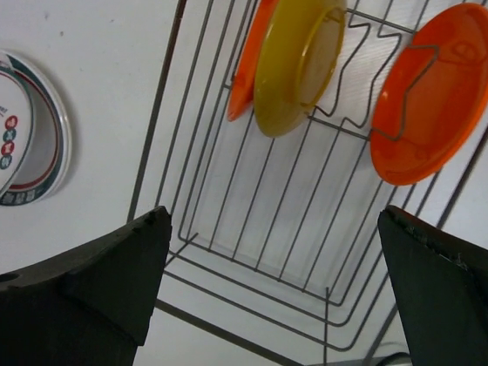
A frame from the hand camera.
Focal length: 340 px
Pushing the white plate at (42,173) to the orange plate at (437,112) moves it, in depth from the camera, closer
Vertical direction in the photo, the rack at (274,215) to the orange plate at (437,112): up.
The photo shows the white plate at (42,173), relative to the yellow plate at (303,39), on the left.
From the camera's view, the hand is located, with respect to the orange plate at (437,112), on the left.
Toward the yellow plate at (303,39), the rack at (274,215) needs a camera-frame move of 0.022 meters right, 0.150 meters up and 0.158 meters back.
